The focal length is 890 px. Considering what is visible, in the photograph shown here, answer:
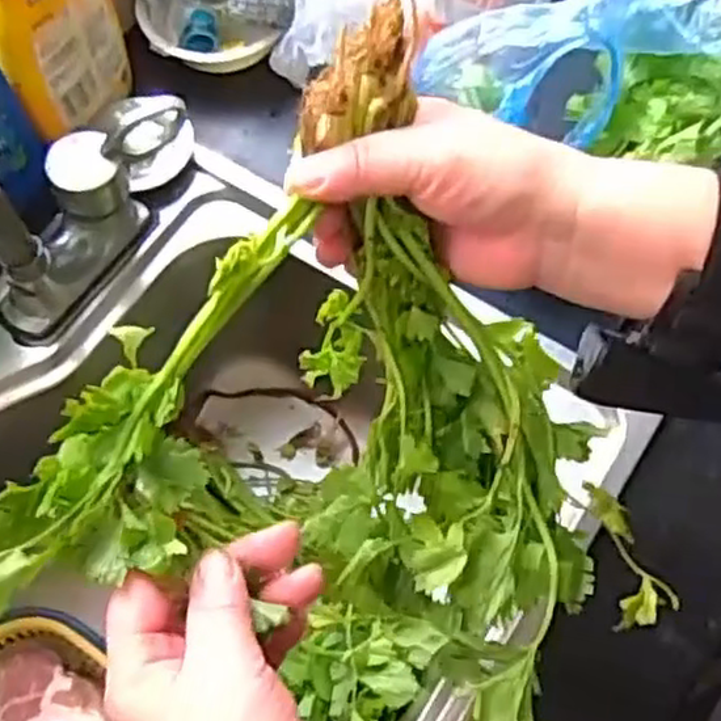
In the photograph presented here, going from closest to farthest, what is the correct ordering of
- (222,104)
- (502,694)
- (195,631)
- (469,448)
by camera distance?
(195,631) < (502,694) < (469,448) < (222,104)

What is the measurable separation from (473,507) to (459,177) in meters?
0.15

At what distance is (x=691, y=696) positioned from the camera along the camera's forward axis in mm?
517

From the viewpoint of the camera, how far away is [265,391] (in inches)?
31.24

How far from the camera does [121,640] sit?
0.31 meters

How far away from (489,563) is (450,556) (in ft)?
0.07

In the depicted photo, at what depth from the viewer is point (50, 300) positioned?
23.18 inches

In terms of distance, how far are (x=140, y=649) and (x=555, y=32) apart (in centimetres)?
45.4

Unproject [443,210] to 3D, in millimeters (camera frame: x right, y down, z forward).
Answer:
(33, -60, 363)

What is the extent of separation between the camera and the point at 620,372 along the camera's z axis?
15.72 inches

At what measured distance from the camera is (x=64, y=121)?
2.094 ft

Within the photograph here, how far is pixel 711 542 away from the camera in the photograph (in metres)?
0.56

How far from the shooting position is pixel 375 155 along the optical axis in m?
0.36

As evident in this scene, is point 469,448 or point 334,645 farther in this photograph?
point 334,645

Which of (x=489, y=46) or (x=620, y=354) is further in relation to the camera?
(x=489, y=46)

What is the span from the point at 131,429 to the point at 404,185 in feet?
0.47

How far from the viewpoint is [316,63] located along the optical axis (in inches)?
24.82

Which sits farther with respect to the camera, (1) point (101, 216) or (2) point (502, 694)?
(1) point (101, 216)

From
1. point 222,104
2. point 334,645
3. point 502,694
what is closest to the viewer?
point 502,694

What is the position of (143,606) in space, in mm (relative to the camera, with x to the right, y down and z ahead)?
(-78, 89, 316)

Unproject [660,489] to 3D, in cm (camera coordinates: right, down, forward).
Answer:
(18.6, 8.1, 56.9)

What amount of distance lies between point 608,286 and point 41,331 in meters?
0.39

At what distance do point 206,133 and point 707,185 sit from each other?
443 mm
